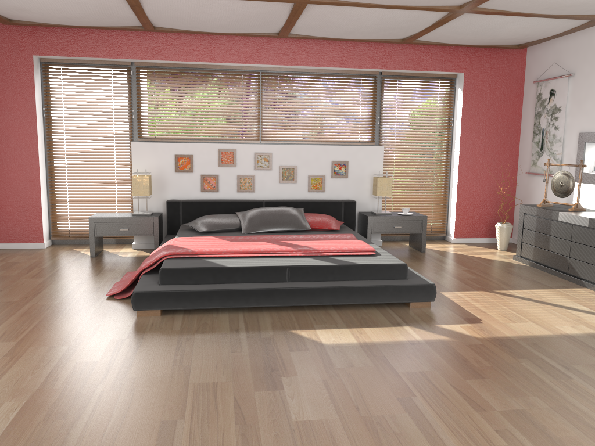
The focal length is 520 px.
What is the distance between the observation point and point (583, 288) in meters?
4.47

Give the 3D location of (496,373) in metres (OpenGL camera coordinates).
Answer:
(1.06, -0.80, -2.75)

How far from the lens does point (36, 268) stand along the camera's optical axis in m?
4.89

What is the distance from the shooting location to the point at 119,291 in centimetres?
397

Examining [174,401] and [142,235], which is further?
[142,235]

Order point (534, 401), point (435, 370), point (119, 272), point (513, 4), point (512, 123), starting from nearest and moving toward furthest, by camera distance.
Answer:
point (534, 401) → point (435, 370) → point (513, 4) → point (119, 272) → point (512, 123)

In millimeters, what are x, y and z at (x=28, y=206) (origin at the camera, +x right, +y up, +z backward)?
(-2986, 184, -5726)

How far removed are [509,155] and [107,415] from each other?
5747 millimetres

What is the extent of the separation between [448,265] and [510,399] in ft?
9.59

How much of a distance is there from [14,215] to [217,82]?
8.96ft

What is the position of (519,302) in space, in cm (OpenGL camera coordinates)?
(174, -62, -404)

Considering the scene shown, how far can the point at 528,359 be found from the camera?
9.64 feet

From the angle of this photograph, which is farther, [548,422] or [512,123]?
[512,123]

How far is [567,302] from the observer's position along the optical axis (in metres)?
4.06

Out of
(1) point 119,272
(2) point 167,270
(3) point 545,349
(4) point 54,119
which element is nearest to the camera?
(3) point 545,349

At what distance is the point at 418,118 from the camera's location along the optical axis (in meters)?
6.49

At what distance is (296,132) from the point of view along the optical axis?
6283 mm

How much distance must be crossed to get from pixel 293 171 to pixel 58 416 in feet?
13.6

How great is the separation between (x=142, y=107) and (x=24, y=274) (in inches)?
92.4

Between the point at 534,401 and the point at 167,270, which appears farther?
the point at 167,270

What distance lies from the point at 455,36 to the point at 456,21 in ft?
1.82

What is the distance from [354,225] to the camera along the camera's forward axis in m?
6.02

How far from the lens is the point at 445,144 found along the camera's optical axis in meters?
6.59
